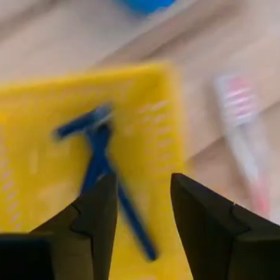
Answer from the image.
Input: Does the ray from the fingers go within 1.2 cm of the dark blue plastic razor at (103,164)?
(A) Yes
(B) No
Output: B
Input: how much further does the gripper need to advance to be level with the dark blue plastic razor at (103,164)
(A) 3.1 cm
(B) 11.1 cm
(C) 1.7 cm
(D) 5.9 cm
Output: D
